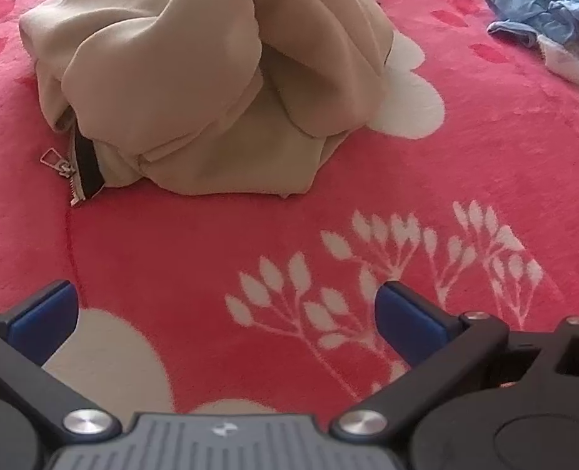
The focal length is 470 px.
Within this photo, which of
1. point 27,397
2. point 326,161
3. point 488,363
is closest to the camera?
point 27,397

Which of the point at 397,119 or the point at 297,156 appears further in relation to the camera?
the point at 397,119

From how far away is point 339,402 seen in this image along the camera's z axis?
0.222m

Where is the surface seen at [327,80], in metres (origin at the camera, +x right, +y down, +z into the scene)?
(0.026, -0.096, 0.284)

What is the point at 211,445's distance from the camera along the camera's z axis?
0.058 metres

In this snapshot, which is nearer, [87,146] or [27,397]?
[27,397]

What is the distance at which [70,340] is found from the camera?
0.709 feet

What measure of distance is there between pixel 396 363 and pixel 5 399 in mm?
206

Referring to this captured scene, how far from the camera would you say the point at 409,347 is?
4.61 inches

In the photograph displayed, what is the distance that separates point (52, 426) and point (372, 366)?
198 millimetres

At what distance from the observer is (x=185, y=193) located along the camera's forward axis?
28.4 cm

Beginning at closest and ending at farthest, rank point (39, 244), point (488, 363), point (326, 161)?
1. point (488, 363)
2. point (39, 244)
3. point (326, 161)

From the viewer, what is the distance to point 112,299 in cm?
23.8

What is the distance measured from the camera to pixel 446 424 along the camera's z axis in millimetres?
62

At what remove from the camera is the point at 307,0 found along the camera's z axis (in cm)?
23.6

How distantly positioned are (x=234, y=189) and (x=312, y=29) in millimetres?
109

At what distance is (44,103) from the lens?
0.929ft

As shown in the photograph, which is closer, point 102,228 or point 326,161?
point 102,228

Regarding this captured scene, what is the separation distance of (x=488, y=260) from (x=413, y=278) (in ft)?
0.193

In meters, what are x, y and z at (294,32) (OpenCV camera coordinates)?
(0.005, -0.117, 0.253)

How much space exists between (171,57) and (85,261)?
0.128 m

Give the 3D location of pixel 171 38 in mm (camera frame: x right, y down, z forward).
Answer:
(-52, -87, 191)

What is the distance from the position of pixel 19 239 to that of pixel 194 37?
6.57 inches
